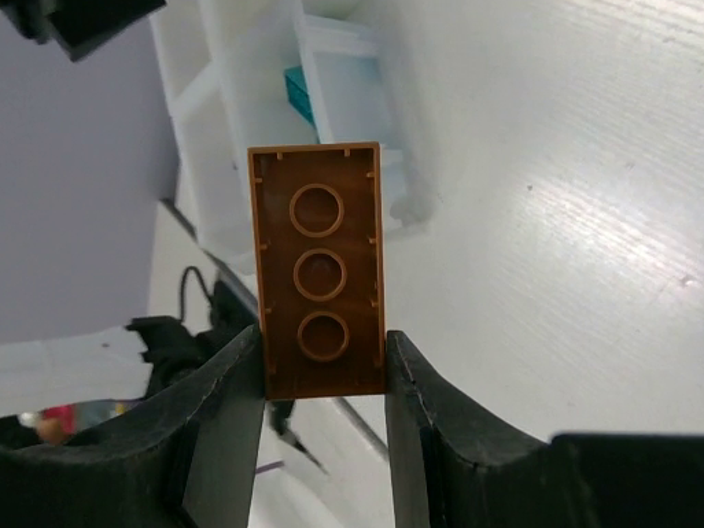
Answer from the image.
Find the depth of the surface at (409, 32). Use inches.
16.0 in
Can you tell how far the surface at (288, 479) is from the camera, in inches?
26.0 in
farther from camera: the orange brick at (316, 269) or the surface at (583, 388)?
The surface at (583, 388)
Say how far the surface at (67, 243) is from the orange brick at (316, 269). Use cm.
75.5 cm
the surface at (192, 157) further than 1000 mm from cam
No
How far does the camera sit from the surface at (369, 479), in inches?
20.7 in
